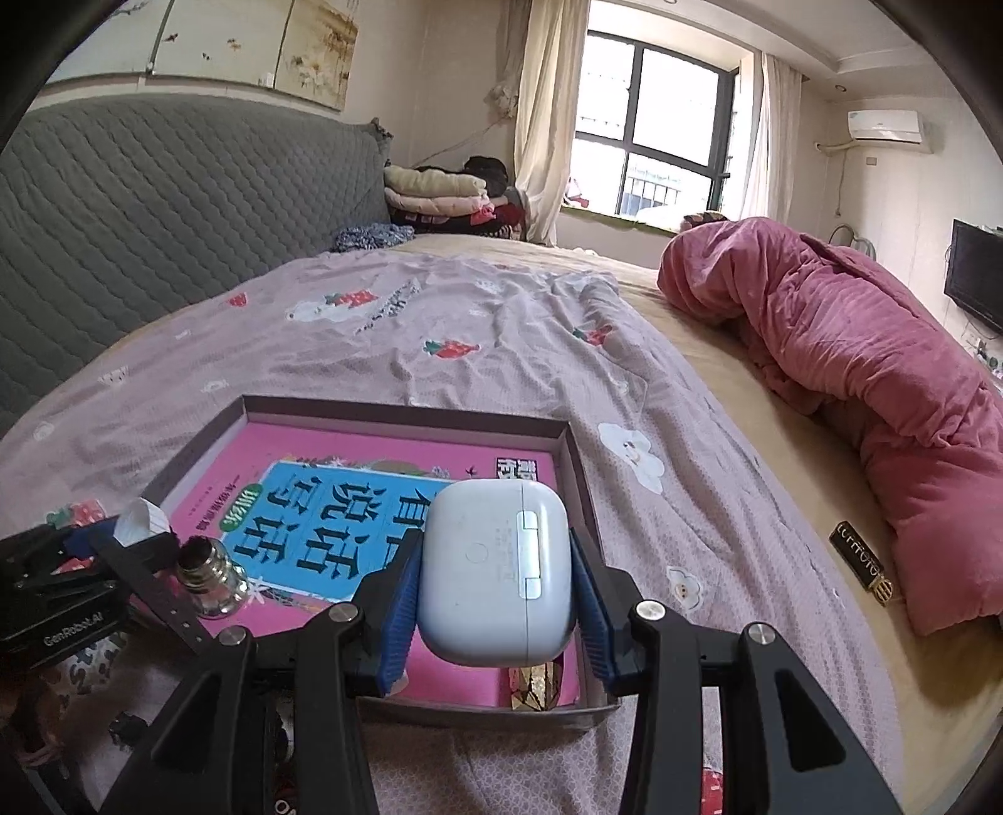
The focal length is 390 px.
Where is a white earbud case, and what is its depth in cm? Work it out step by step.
Location: (496, 571)
Edge pixels: (420, 573), (572, 573)
Apparent span = 572 - 420 = 152 px
Actual span ≈ 4.0 cm
Distance = focal length × actual span / apparent span = 390 × 4.0 / 152 = 10.3 cm
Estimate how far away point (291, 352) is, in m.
0.447
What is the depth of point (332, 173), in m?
1.077
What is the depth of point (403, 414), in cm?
31.3
